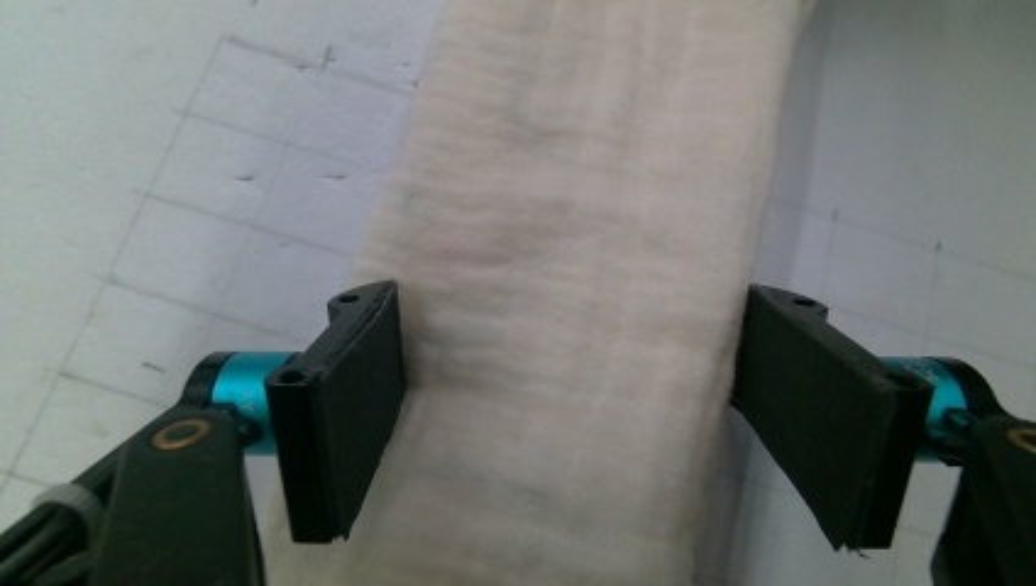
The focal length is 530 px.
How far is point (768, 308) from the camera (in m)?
0.082
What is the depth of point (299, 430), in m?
0.062
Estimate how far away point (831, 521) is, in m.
0.067
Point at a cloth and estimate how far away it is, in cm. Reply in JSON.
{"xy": [550, 303], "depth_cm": 8.9}
